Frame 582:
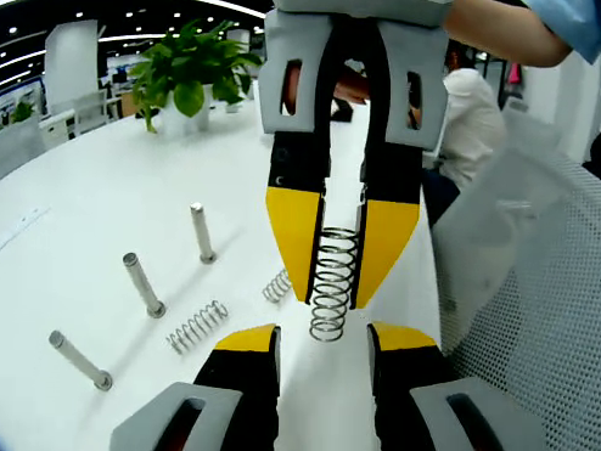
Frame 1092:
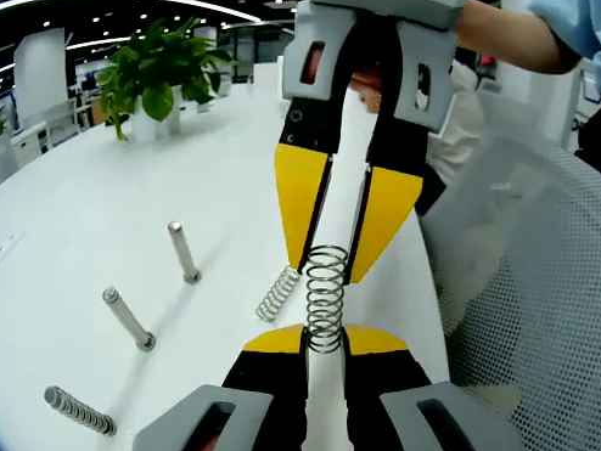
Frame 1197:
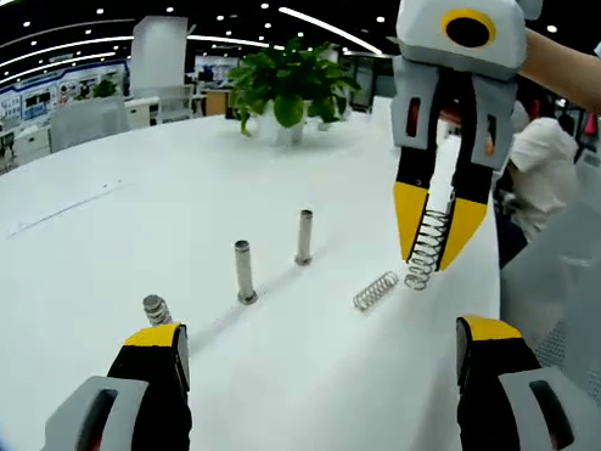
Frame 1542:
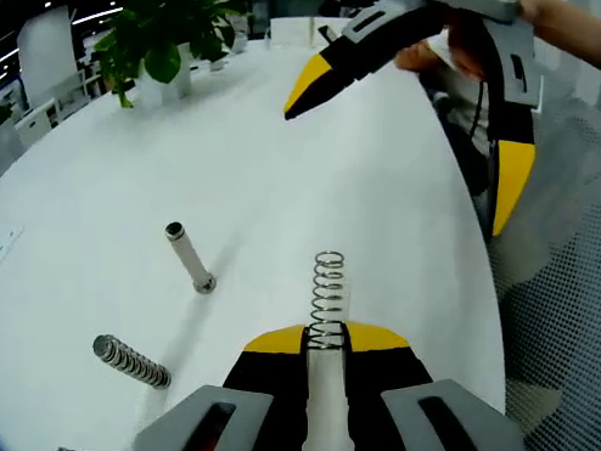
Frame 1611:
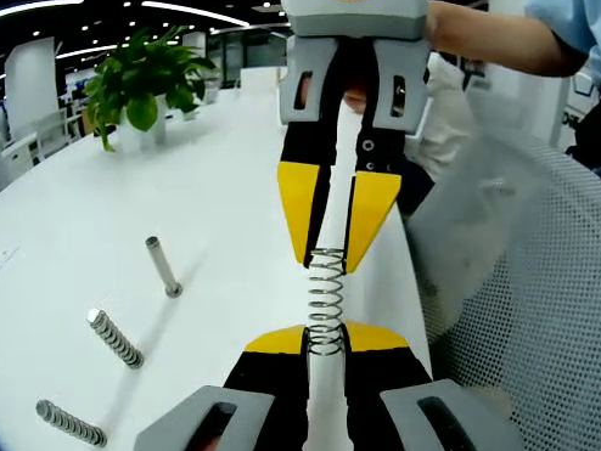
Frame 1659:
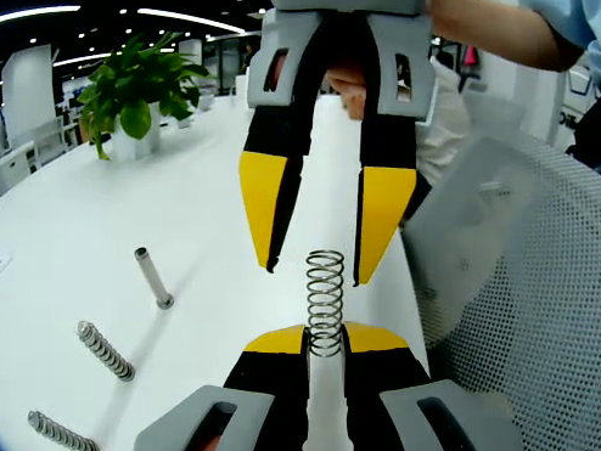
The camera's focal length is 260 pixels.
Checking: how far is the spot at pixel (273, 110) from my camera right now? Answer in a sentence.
The z-distance from the camera to the spot at pixel (273, 110) is 102 millimetres.

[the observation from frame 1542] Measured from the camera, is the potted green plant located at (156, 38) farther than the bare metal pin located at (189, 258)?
Yes.

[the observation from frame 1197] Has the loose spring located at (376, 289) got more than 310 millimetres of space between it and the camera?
No.

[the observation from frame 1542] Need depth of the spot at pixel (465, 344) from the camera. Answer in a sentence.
The depth of the spot at pixel (465, 344) is 134 millimetres.

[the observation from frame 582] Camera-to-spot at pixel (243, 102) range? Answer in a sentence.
Along the camera's viewing axis, the spot at pixel (243, 102) is 1069 millimetres out.

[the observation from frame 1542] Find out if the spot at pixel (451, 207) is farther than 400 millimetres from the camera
No.

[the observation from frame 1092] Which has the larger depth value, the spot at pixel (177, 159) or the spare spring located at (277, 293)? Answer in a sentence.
Of the spot at pixel (177, 159) and the spare spring located at (277, 293), the one sitting further away is the spot at pixel (177, 159).

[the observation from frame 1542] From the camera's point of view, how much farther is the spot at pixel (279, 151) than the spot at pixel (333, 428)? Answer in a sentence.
The range offset of the spot at pixel (279, 151) beyond the spot at pixel (333, 428) is 193 millimetres.

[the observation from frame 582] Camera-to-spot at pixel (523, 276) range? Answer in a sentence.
From the lens, the spot at pixel (523, 276) is about 155 millimetres away.

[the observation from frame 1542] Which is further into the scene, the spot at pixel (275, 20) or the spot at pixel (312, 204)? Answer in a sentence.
Out of the spot at pixel (275, 20) and the spot at pixel (312, 204), the one further from the camera is the spot at pixel (275, 20).

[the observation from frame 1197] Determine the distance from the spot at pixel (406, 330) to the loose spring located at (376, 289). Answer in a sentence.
The distance separating the spot at pixel (406, 330) and the loose spring located at (376, 289) is roughly 50 millimetres.

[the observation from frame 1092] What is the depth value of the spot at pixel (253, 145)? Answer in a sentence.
The distance between the lens and the spot at pixel (253, 145) is 503 millimetres.

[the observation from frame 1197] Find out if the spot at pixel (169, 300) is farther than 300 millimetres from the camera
No.

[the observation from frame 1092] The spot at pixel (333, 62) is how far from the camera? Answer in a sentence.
The z-distance from the camera to the spot at pixel (333, 62) is 98 millimetres.

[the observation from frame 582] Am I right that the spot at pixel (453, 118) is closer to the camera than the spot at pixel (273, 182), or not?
No.

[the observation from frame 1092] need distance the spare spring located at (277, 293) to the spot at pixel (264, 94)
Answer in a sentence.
The distance separating the spare spring located at (277, 293) and the spot at pixel (264, 94) is roughly 1161 millimetres.

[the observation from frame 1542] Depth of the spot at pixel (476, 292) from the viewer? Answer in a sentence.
Measured from the camera, the spot at pixel (476, 292) is 159 millimetres away.

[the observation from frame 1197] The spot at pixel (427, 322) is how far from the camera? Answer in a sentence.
The spot at pixel (427, 322) sits 203 millimetres from the camera.

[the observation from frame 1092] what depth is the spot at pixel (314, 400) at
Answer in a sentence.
The camera sees the spot at pixel (314, 400) at a depth of 137 millimetres.

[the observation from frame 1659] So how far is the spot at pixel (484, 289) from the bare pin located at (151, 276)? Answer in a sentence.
The estimated distance from the bare pin located at (151, 276) to the spot at pixel (484, 289) is 270 millimetres.

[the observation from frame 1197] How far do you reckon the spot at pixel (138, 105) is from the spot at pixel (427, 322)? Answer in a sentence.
The Euclidean distance from the spot at pixel (138, 105) to the spot at pixel (427, 322) measures 2865 millimetres.

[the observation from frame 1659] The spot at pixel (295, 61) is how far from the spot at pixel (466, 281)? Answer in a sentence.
The spot at pixel (466, 281) and the spot at pixel (295, 61) are 212 millimetres apart.

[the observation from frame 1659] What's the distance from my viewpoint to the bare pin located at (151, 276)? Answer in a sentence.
The z-distance from the camera to the bare pin located at (151, 276) is 180 millimetres.

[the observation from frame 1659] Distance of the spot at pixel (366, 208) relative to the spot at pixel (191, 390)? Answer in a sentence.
The estimated distance from the spot at pixel (366, 208) to the spot at pixel (191, 390) is 163 millimetres.

